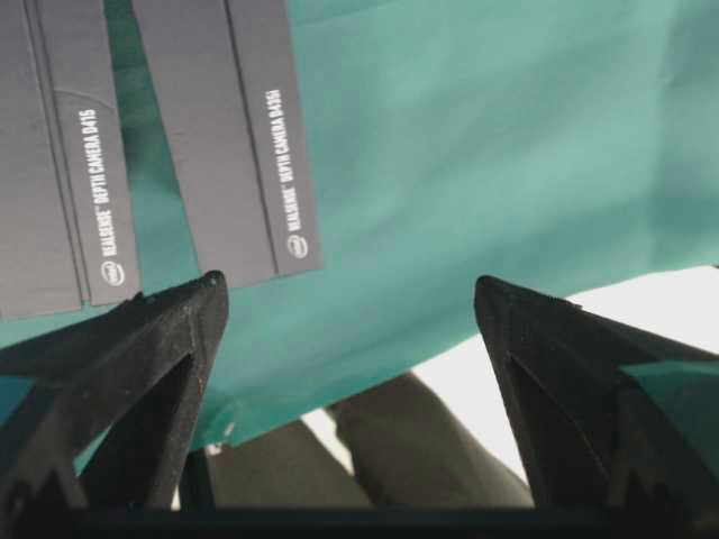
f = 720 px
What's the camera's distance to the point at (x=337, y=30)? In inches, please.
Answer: 14.0
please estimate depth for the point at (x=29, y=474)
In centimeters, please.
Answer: 8.8
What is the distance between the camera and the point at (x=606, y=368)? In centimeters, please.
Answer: 9.9
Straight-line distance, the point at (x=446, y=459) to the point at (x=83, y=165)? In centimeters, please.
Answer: 60.2
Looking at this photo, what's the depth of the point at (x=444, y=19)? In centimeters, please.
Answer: 37.0
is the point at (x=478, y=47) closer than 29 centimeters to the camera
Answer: no
